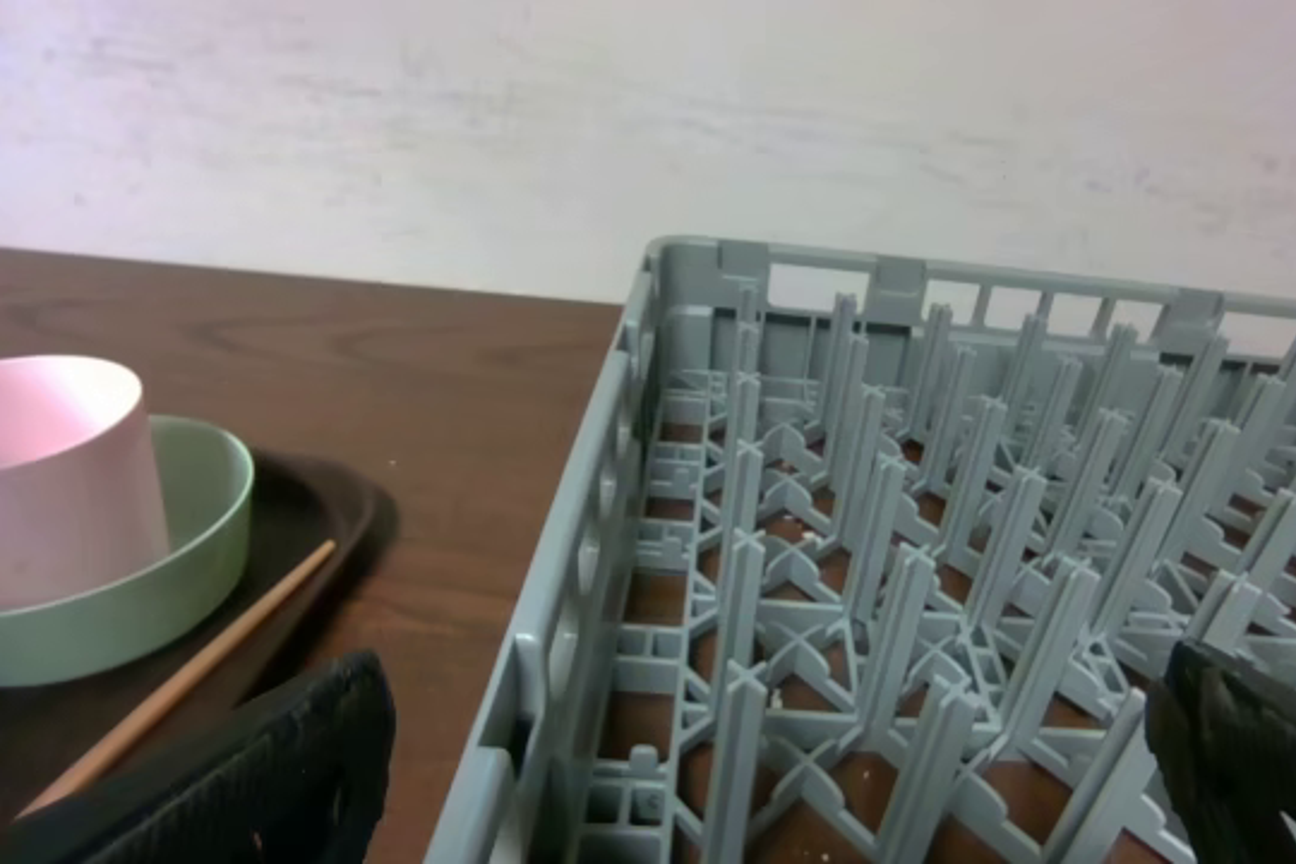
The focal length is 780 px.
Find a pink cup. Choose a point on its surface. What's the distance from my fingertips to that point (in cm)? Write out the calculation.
Where the fingertips would meet: at (756, 715), depth ≈ 9.5 cm
Pink cup: at (80, 495), depth ≈ 24.7 cm
Forward = object depth − fingertip depth = 24.7 − 9.5 = 15.2 cm
Right of the fingertips ≈ -21.7 cm
Down from the fingertips ≈ -1.3 cm
Total distance = √(forward² + right² + down²) = √(15.2² + (-21.7)² + (-1.3)²) = 26.5 cm
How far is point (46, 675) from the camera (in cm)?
26.0
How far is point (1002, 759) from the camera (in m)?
0.279
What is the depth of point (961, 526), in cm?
36.9
